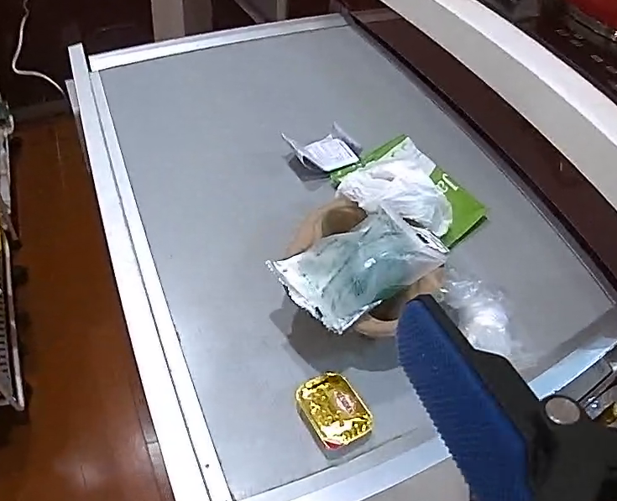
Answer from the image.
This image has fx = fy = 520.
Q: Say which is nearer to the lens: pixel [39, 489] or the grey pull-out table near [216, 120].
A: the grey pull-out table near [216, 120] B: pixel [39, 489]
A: A
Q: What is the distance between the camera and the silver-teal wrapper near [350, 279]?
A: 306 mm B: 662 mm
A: A
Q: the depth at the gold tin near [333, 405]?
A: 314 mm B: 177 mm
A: A
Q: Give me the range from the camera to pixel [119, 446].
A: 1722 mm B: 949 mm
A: B
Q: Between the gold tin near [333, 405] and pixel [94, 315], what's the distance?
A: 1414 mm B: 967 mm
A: B
